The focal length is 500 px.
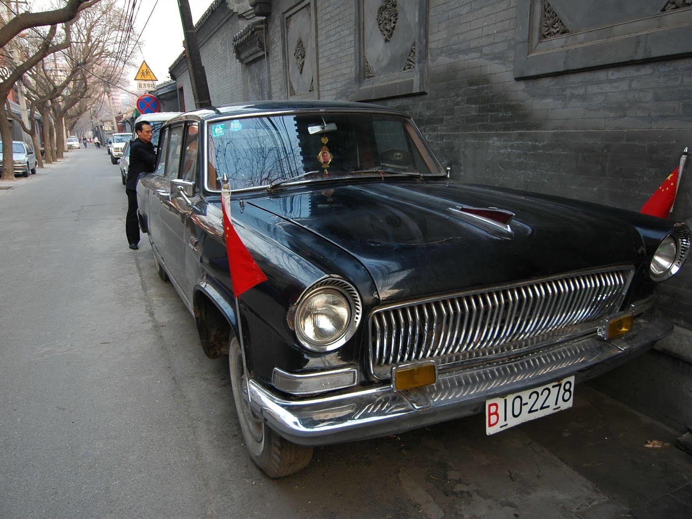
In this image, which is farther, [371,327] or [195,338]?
[195,338]

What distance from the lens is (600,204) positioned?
123 inches

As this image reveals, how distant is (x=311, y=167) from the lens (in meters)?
3.33

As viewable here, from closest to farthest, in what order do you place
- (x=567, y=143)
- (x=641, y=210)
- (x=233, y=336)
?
1. (x=233, y=336)
2. (x=641, y=210)
3. (x=567, y=143)

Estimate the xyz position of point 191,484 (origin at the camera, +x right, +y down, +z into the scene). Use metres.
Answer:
(-0.79, 1.15, 2.57)

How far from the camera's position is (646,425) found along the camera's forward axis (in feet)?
10.4

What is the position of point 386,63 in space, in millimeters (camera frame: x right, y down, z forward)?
(591, -2875, 7383)

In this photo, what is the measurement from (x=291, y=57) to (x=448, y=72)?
6138mm

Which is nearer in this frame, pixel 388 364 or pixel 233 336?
pixel 388 364

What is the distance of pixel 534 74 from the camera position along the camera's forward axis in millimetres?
4562

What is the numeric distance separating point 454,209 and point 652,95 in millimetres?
2006

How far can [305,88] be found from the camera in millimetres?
10532

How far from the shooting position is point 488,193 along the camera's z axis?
3.29 m

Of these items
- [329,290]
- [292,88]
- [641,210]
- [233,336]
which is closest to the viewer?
[329,290]

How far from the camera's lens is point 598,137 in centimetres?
390

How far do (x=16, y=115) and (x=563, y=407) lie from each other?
153ft

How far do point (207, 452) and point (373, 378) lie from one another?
52.2 inches

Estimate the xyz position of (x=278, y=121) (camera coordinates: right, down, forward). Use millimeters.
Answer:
(-455, -932, 3393)

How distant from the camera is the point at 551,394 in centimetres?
235

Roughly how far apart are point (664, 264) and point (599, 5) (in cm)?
233

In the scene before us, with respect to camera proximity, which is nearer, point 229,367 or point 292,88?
point 229,367

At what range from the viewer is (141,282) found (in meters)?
6.01

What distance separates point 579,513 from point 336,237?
173 centimetres
